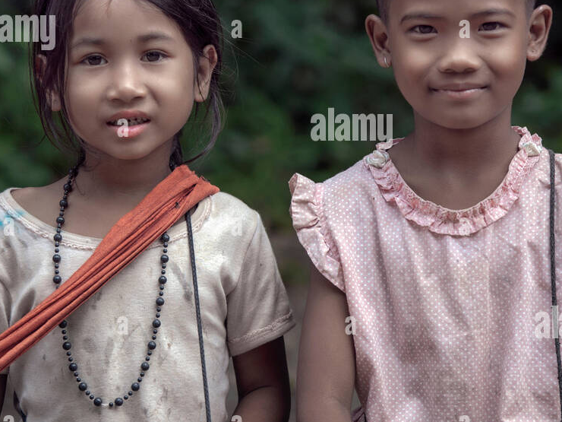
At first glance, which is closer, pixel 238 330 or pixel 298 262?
pixel 238 330

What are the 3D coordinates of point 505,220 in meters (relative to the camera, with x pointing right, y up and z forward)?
(0.46, -0.02, 2.13)

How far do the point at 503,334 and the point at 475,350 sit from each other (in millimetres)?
67

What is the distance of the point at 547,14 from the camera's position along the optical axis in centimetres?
216

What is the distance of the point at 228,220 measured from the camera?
224 cm

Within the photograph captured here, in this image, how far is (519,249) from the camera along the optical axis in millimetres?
2119

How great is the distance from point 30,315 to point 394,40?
89 cm

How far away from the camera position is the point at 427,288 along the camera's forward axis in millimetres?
2133

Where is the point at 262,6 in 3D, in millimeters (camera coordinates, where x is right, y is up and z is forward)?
(-91, 991, 5100)

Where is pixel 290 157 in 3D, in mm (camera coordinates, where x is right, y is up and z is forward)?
(42, 240, 4697)

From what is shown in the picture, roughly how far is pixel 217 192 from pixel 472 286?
1.89 feet

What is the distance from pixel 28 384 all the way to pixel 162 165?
0.52 metres

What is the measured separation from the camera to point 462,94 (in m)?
2.03

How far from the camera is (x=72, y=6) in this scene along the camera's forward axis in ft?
6.94

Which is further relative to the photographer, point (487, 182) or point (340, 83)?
point (340, 83)

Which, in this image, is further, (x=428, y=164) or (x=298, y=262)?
(x=298, y=262)

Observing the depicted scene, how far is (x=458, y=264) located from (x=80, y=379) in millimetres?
791

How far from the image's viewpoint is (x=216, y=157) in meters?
4.68

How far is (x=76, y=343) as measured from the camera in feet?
7.10

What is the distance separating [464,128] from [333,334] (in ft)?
1.63

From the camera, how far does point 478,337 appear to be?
6.98 feet
